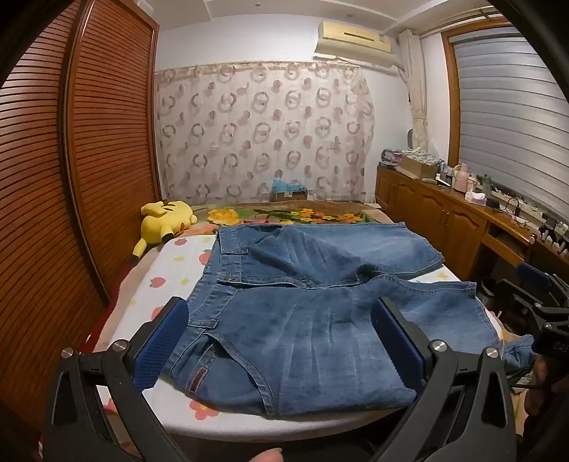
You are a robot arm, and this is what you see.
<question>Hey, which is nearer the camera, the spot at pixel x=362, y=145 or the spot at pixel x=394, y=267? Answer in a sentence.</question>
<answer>The spot at pixel x=394, y=267 is nearer.</answer>
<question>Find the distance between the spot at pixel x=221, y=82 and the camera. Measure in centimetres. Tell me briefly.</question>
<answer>166 cm or so.</answer>
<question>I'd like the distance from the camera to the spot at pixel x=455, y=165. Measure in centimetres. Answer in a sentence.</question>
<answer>It's 139 cm away.</answer>
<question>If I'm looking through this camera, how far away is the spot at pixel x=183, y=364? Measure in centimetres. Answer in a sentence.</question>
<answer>That's 22 cm.</answer>
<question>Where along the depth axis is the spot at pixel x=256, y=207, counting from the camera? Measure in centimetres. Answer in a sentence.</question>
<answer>It's about 150 cm away.</answer>
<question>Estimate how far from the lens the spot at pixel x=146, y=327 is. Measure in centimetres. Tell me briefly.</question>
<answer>8 cm from the camera.</answer>
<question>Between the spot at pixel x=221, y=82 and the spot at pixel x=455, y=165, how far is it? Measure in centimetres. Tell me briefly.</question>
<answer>228 cm or so.</answer>
